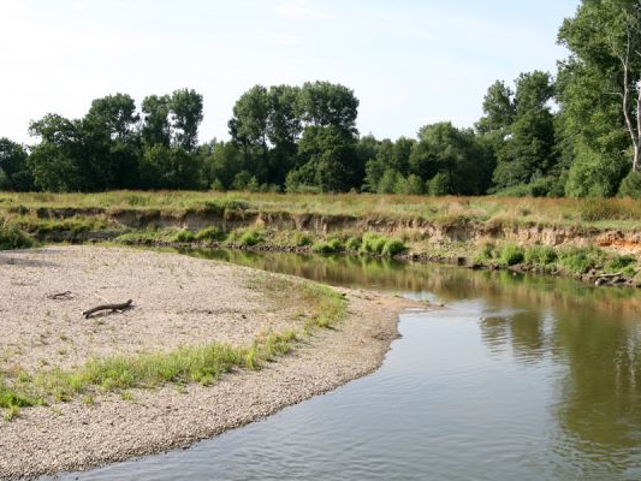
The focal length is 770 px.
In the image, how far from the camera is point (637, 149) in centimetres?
4972

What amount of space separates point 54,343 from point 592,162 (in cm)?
4287

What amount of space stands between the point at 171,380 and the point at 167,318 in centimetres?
603

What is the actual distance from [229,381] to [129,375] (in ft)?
7.00

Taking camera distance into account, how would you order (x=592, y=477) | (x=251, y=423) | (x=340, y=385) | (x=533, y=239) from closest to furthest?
(x=592, y=477)
(x=251, y=423)
(x=340, y=385)
(x=533, y=239)

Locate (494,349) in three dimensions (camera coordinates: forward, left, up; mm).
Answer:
(21372, -4844, -3024)

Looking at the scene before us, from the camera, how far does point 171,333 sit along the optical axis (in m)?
20.0

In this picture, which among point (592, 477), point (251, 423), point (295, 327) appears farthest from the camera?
point (295, 327)

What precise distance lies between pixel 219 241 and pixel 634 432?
4212 centimetres

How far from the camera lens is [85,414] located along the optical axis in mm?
13642

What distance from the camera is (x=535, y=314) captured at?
26.8 metres

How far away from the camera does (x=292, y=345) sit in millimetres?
19742

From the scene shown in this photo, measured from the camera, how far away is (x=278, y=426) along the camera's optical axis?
47.4ft

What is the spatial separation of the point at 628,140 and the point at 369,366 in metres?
40.5

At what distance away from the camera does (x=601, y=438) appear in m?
14.0

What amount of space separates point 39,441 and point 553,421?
31.0ft

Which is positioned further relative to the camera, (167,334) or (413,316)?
(413,316)

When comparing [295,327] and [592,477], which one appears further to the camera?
[295,327]

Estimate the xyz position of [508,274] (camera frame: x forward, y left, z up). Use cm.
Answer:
(3830, -934, -171)

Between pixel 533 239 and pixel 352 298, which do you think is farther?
pixel 533 239

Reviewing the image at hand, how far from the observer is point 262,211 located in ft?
182

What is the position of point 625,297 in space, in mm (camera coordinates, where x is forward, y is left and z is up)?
(30905, -12239, -2290)

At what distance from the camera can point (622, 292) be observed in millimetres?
32223
